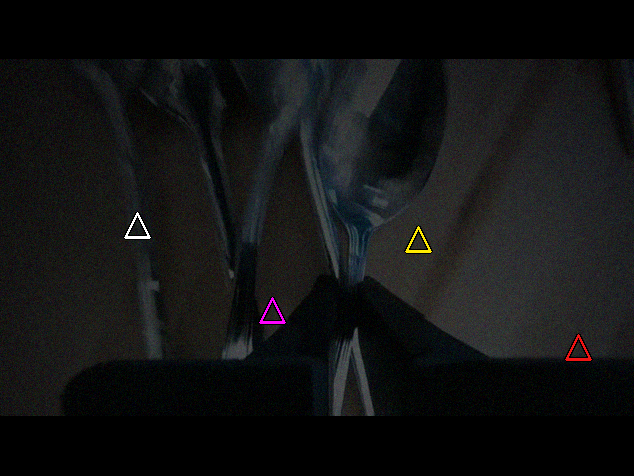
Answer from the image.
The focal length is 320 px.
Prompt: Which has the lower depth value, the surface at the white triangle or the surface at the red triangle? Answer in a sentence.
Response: Of the surface at the white triangle and the surface at the red triangle, the camera is closer to the surface at the white triangle.

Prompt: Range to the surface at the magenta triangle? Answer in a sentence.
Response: The distance from the camera to the surface at the magenta triangle is 10.2 centimetres.

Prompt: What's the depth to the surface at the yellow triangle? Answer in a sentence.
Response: The surface at the yellow triangle appears at a camera distance of 10.7 centimetres.

